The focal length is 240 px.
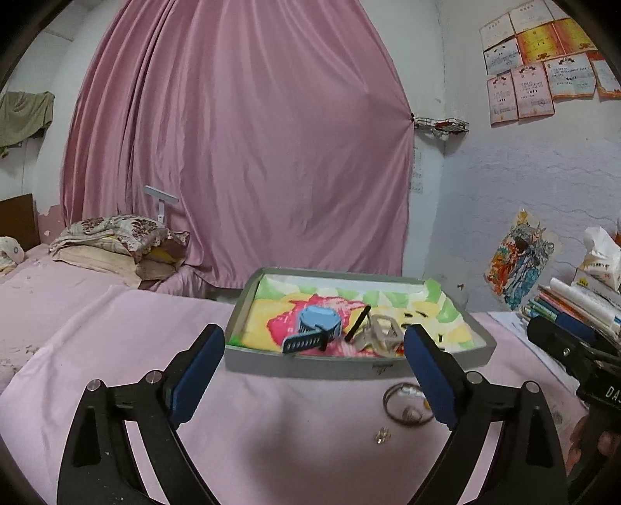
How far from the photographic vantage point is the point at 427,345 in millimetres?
85

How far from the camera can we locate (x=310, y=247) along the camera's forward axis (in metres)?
1.321

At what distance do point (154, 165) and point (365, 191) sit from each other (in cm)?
122.4

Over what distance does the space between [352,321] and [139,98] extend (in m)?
1.593

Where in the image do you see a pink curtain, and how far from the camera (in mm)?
(241, 136), 1096 mm

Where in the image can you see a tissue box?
(600,268)

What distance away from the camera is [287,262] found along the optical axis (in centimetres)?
133.3

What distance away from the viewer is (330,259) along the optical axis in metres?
1.335

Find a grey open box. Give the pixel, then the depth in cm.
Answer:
[299, 367], 22.2 cm

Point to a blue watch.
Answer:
(316, 321)

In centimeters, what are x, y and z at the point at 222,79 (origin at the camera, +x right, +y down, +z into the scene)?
(-50.0, -101.5, 96.5)

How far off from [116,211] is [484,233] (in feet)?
6.678

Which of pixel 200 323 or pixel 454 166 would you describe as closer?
pixel 200 323

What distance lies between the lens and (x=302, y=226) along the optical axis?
1.282 meters

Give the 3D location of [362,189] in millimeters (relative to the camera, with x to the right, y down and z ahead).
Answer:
(271, -391, 1230)

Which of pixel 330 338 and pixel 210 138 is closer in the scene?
pixel 330 338

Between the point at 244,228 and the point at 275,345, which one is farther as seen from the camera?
the point at 244,228

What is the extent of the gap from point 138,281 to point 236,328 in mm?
764

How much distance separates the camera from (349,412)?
0.191 metres

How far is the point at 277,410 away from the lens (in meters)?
0.187

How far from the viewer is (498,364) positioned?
0.800ft
